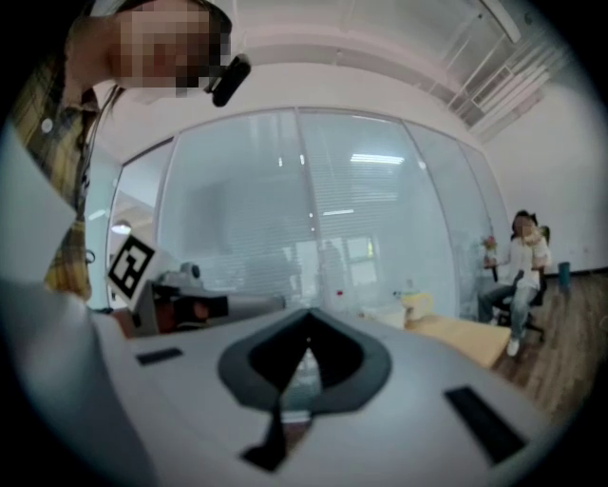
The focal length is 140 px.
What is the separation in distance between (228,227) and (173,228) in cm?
43.0

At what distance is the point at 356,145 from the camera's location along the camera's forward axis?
969mm

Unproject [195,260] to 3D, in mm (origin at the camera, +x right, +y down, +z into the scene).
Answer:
(-670, 119, 729)

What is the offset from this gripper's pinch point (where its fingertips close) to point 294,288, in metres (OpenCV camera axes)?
(-0.063, 0.207, 0.638)

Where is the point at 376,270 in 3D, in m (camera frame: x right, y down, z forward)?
(0.422, 0.184, 0.811)

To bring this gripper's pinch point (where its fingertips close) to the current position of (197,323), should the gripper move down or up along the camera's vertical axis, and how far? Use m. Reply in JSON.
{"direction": "down", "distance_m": 0.025}

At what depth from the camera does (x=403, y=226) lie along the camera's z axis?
87.4 cm

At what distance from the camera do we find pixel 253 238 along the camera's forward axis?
780 mm

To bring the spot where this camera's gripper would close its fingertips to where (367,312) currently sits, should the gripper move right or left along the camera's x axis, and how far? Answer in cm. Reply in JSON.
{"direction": "right", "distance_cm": 30.7}

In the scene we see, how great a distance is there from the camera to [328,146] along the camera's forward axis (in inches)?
37.15

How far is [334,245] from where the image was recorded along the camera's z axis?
0.818 metres

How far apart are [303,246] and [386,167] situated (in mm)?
876

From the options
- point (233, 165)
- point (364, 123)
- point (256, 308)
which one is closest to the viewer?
point (256, 308)

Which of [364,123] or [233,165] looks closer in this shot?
[233,165]

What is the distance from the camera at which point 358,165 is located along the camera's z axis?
93.2cm

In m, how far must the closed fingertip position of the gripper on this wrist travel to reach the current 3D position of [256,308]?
0.044

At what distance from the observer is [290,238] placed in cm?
79.5

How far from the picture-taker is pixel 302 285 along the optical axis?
0.751 metres

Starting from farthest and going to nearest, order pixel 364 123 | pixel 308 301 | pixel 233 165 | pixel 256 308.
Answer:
pixel 364 123 → pixel 233 165 → pixel 308 301 → pixel 256 308

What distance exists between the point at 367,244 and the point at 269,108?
137.8 cm

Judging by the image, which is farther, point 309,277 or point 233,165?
point 233,165

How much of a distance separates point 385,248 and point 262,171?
0.928 m

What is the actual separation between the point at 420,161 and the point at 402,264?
0.988 m

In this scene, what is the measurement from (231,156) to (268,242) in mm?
694

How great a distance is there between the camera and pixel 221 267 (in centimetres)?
73.5

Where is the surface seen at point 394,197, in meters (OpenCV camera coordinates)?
(0.625, -0.306, 0.909)

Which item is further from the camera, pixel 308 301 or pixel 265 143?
pixel 265 143
